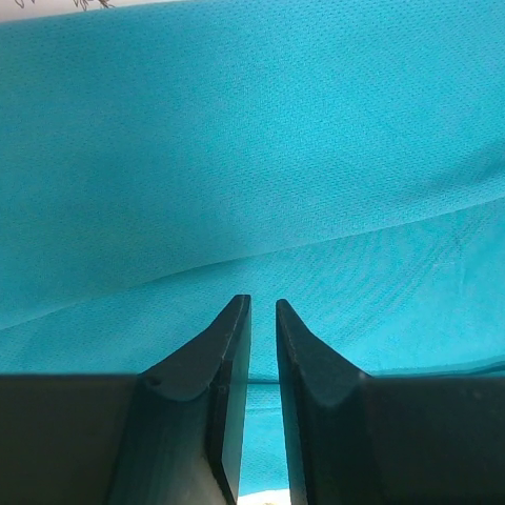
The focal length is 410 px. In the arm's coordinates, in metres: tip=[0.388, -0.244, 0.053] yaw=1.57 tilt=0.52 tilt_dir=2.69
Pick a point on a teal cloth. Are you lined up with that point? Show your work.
Teal cloth: at (388, 165)
Spot straight below the gripper: (244, 270)
Offset right in the picture ≈ 0.059 m
Offset up in the picture ≈ 0.043 m
Picture right, in the arm's axes = (cos(yaw), sin(yaw)) = (cos(1.57), sin(1.57)) = (0.001, 1.000)
Picture up, in the arm's axes = (-sin(yaw), cos(yaw)) = (-1.000, 0.001)
Move = offset right × picture right + offset up × picture up = 0.059 × (0.001, 1.000) + 0.043 × (-1.000, 0.001) = (-0.043, 0.059) m
Goal = tip + move = (0.388, -0.244) + (-0.043, 0.059) = (0.345, -0.185) m
Distance to move = √((-0.043)² + 0.059²) = 0.073 m
Lined up (within 0.02 m)? 0.073 ≥ 0.02, so no
